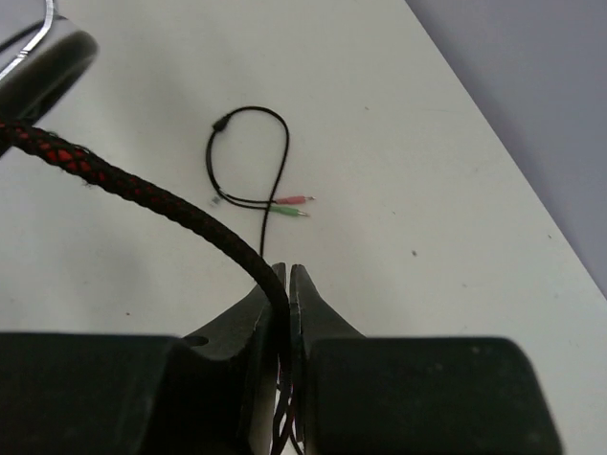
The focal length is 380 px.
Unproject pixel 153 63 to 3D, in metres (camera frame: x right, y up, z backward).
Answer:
(-0.191, 0.209, -0.477)

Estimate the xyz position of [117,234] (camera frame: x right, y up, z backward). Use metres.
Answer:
(-0.201, -0.007, -0.403)

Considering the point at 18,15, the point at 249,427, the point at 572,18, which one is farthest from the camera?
the point at 18,15

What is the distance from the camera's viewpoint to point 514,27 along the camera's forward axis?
474 mm

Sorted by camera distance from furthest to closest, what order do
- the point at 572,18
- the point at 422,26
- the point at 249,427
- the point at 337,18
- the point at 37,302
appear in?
the point at 422,26
the point at 337,18
the point at 572,18
the point at 37,302
the point at 249,427

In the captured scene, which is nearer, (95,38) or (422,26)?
(95,38)

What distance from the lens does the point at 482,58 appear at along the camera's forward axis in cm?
53.2

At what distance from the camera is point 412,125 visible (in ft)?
1.711

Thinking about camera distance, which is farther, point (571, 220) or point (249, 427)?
point (571, 220)

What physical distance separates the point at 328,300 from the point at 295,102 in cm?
26.3

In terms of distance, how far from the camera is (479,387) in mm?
33

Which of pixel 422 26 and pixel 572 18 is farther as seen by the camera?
pixel 422 26

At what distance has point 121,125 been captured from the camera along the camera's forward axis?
443 mm

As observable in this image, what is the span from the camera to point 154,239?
408mm

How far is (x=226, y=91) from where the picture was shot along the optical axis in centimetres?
48.4

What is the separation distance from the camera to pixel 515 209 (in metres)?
0.510

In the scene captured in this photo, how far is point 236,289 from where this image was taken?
1.338 feet

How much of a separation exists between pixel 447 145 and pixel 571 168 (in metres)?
0.155

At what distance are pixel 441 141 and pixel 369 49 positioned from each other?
17.4 centimetres

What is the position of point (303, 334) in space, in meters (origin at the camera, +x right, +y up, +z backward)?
(0.000, -0.023, -0.081)

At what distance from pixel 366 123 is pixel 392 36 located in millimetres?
166

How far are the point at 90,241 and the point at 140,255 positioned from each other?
53 mm

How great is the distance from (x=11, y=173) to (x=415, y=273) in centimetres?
47.0
